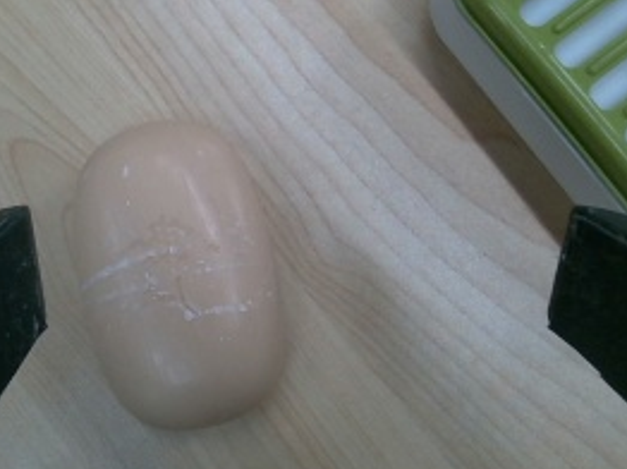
In this picture, how far from the camera is the beige oval soap bar?
a: 55 mm
b: 89 mm
c: 144 mm
c
With the gripper opened to 30 mm, will the beige oval soap bar fit between the fingers?
a: Yes
b: No
b
What length does the beige oval soap bar have?
a: 87 mm
b: 42 mm
a
If I'm looking through this camera, how far away is the green soap dish?
a: 306 mm
b: 169 mm
b
